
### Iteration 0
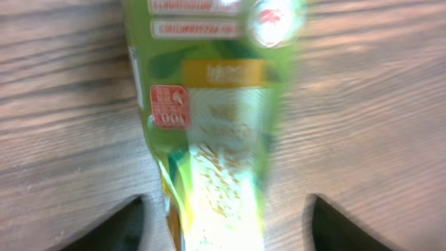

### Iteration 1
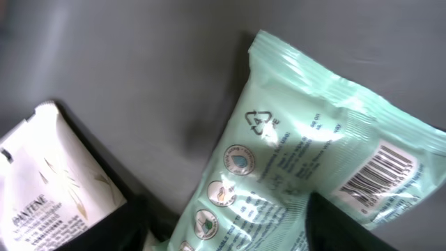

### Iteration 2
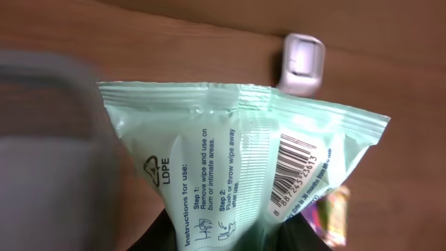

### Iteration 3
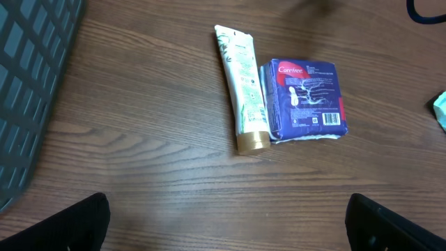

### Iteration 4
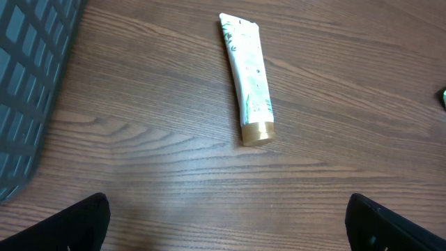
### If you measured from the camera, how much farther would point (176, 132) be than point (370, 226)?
25.1 cm more distance.

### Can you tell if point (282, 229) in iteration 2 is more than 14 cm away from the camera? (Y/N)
N.

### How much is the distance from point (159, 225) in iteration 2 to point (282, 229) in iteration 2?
That's roughly 3.7 cm.

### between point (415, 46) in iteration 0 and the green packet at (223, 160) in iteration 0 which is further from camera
It's point (415, 46) in iteration 0.

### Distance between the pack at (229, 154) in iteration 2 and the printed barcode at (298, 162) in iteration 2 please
Close to 2.6 cm.

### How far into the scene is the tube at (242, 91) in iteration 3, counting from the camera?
Its depth is about 33.3 cm.

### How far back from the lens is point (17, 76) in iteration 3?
Close to 20.0 cm.

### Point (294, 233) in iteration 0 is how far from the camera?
Roughly 18.9 cm.

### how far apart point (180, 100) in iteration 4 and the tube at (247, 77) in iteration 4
I get 10.5 cm.

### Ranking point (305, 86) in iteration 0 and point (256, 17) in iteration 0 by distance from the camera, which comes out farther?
Point (305, 86) in iteration 0 is more distant.

